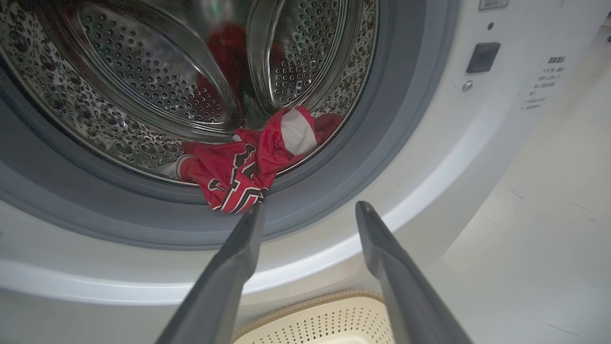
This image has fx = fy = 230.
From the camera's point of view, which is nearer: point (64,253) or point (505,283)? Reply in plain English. Pretty sure it's point (64,253).
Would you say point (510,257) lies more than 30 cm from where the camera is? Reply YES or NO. YES
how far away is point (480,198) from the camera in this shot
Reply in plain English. Somewhere near 27.5 cm.
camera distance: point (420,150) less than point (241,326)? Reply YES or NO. YES
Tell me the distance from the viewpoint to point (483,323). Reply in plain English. Depth: 41.4 cm.
